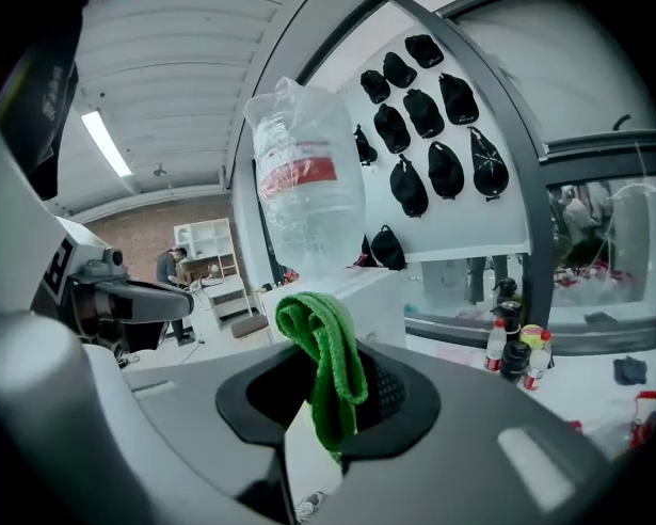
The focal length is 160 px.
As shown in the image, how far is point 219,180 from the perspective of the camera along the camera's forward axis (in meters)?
2.748

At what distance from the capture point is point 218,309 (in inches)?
105.75

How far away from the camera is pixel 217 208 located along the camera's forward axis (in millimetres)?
2801

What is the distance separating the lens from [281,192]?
0.308 meters

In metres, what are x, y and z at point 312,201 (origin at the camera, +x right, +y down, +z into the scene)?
(-0.031, -0.119, 0.299)

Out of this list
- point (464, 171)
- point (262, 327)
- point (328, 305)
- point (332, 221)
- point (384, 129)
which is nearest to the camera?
point (328, 305)

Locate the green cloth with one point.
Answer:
(325, 354)

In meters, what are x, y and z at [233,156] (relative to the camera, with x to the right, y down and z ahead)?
(-1.554, -1.729, 2.113)

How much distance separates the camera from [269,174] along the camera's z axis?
0.317 metres

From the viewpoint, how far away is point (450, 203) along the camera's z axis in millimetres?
544

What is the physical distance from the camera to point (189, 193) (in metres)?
2.369

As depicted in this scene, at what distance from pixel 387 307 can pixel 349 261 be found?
14.1cm

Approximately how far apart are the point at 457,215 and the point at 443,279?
0.322 metres

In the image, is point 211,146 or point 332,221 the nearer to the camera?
point 332,221

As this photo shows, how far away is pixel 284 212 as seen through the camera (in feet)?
1.024

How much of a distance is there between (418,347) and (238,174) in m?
2.972

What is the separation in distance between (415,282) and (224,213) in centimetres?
348.3

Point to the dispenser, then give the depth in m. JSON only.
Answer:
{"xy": [358, 302], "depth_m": 0.293}

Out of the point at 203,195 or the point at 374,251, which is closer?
the point at 374,251
